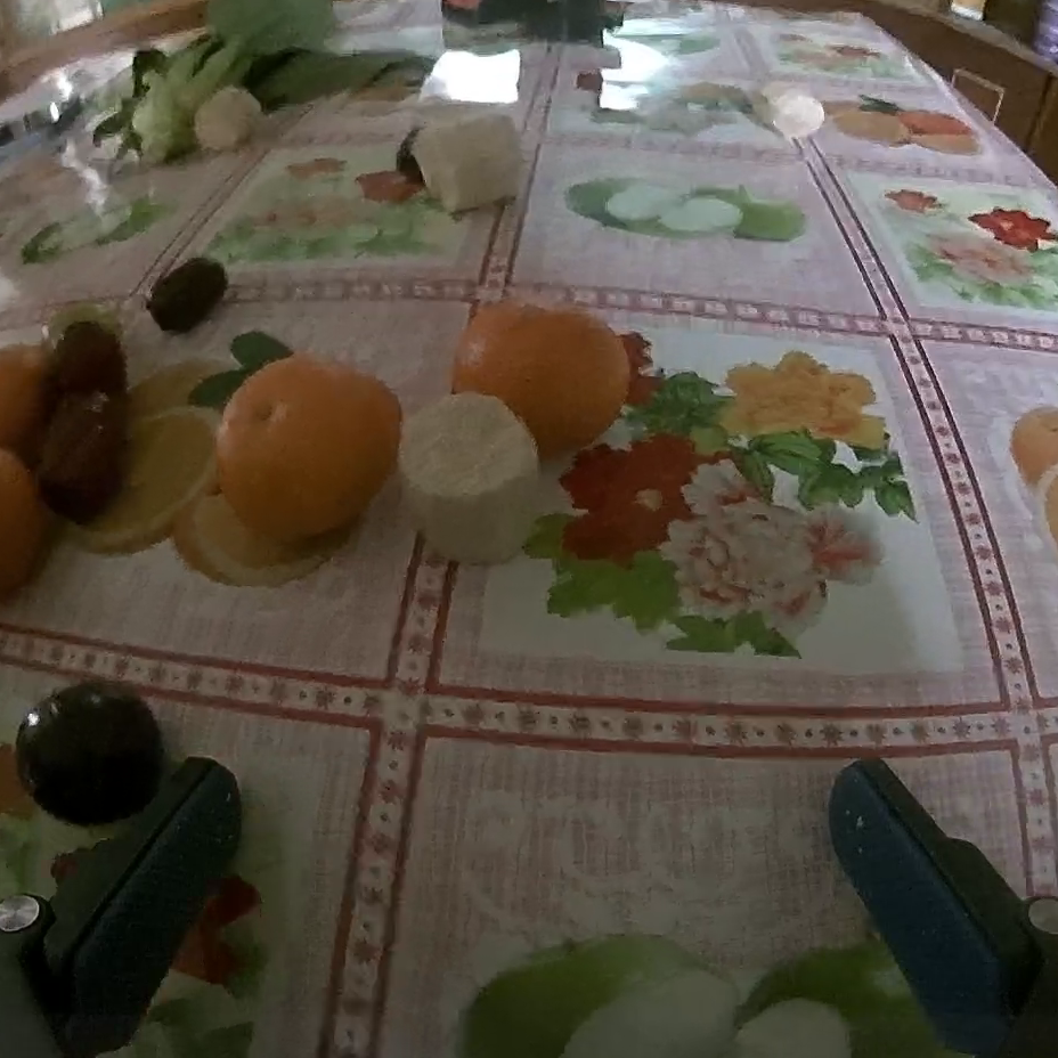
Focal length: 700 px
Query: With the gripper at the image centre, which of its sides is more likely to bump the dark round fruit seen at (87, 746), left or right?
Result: Left
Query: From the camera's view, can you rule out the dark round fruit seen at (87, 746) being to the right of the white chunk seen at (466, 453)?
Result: Yes
